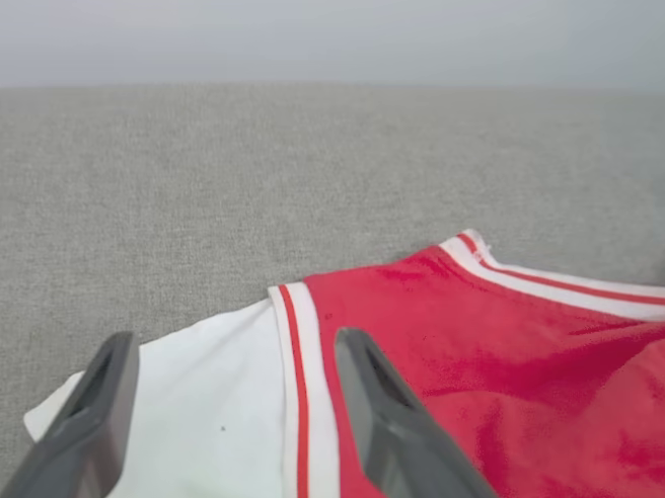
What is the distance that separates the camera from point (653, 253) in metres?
0.30

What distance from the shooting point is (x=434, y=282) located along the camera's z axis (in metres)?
0.25

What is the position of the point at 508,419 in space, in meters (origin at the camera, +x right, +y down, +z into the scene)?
(0.065, 0.065, 0.199)

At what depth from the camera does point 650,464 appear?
182mm

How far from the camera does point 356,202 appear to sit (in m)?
0.29

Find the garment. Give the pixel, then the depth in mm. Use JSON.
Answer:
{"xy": [557, 407], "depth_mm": 210}

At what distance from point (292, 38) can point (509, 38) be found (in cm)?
21.9

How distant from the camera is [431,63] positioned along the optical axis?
1.736ft

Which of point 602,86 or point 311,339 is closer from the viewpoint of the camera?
point 311,339

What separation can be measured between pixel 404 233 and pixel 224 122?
13.4 centimetres

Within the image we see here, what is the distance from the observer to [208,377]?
0.20m

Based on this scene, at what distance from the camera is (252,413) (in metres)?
0.19

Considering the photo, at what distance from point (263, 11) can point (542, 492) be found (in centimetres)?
40.9

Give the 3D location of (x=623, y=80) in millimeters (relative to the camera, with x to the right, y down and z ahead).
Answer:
(321, -188, 621)

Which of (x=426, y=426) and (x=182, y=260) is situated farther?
(x=182, y=260)

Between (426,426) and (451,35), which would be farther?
(451,35)

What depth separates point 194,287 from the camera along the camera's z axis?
23.7cm

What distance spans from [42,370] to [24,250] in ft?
0.23
